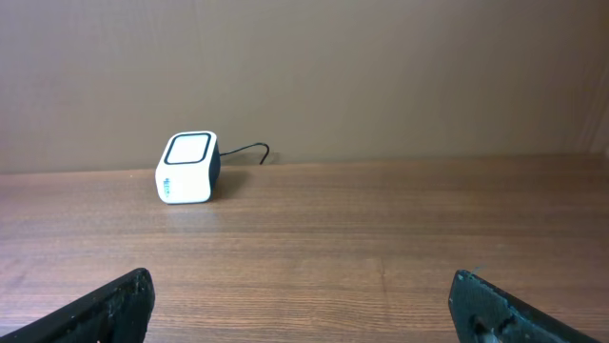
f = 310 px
The point at (414,152) sits 623 mm from the camera.
Of the point at (263,91) and the point at (412,201), the one in front from the camera's view is the point at (412,201).
From the viewpoint of this photo, the point at (236,207) is 498 mm away.
